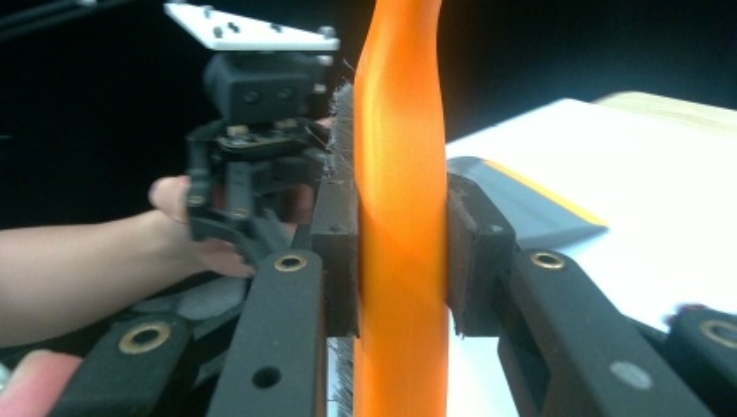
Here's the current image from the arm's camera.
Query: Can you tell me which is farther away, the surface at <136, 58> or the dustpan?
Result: the surface at <136, 58>
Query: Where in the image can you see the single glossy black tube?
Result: I can't find the single glossy black tube in this picture.
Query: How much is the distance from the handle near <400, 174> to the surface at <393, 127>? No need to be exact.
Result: 1 centimeter
